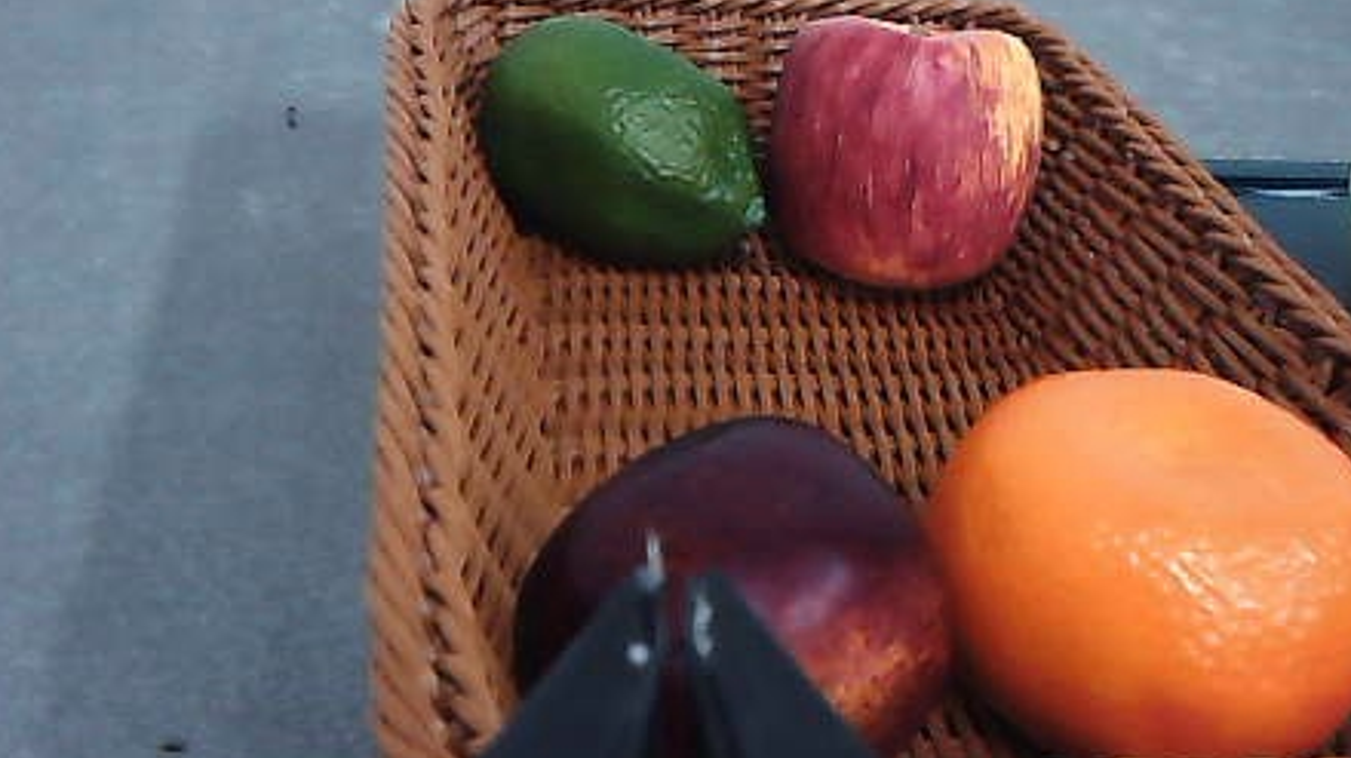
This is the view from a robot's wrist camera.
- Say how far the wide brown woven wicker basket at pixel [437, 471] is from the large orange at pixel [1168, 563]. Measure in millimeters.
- Around 114 mm, point to point.
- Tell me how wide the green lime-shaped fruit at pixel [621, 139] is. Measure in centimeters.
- I'd put it at 5.8 cm.
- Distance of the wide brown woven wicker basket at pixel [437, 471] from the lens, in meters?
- Somewhere near 0.218 m.
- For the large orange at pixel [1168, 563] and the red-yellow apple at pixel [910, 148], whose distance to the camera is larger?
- The red-yellow apple is further.
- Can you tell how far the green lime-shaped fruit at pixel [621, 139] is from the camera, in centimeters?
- It's roughly 34.8 cm from the lens.
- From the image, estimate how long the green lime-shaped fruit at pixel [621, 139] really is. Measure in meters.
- It's 0.082 m long.
